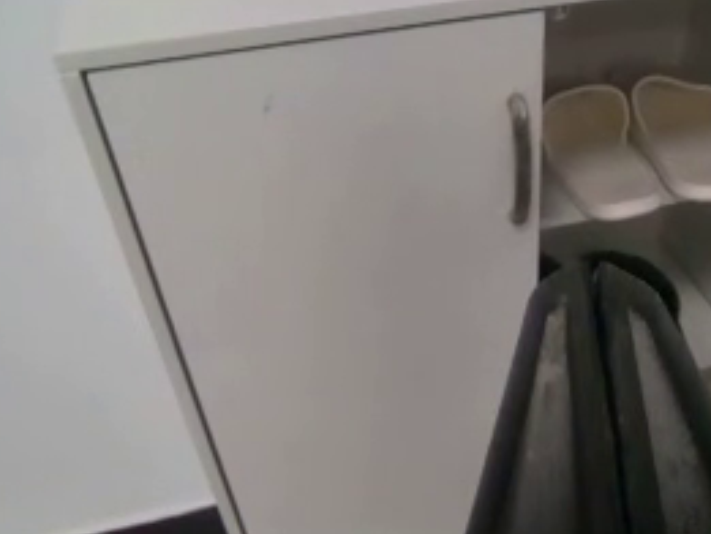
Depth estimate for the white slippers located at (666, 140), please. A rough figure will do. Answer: 78 centimeters.
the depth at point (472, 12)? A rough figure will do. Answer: 51 centimeters.
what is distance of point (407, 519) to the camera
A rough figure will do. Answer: 81 centimeters.
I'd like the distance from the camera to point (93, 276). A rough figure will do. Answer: 96 centimeters.
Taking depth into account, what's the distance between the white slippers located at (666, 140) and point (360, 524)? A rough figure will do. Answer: 44 centimeters.
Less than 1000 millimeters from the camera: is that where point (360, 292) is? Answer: Yep.
